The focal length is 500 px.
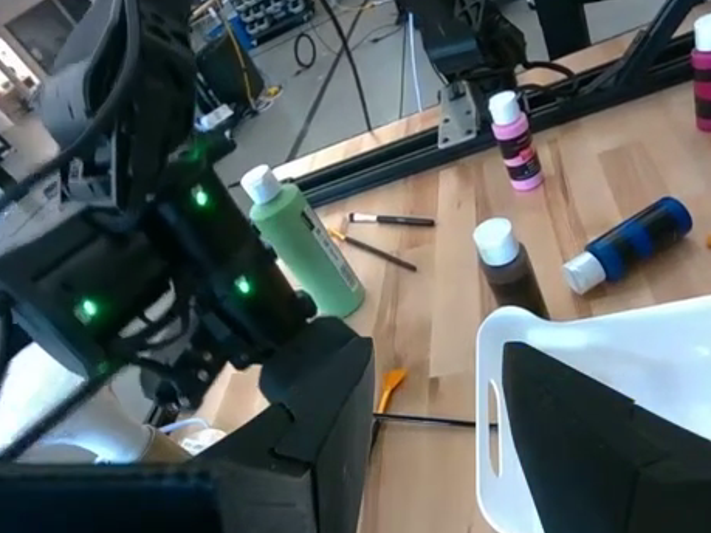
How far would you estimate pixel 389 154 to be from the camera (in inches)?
26.85

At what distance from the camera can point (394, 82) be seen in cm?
325.7

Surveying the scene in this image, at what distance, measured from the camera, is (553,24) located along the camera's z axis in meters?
0.826

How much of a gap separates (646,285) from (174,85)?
34.0cm

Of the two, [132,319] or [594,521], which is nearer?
[594,521]

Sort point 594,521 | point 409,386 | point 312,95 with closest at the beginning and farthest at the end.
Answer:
point 594,521
point 409,386
point 312,95

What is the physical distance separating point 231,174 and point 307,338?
328.5 cm

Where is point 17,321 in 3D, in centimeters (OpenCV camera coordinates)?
(-16.2, 2.7, 25.1)

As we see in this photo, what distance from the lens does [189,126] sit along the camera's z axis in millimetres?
279

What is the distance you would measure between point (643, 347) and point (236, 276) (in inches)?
9.83

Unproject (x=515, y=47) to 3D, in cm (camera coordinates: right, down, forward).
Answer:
(17.9, -24.5, 54.9)

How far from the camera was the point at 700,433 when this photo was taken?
26.8cm

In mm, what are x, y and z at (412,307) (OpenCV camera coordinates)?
(54, 38, 464)

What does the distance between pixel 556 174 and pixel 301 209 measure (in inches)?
10.51

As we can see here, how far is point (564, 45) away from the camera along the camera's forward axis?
2.774ft

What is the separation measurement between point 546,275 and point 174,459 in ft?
1.088

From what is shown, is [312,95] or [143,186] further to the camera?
[312,95]

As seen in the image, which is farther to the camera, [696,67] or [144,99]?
[696,67]

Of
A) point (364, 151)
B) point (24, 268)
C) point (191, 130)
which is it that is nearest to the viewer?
point (24, 268)

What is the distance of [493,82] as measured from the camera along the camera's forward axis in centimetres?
56.1

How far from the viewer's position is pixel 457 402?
367mm

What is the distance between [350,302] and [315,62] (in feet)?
14.358

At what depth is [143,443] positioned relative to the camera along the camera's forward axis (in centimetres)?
37.4
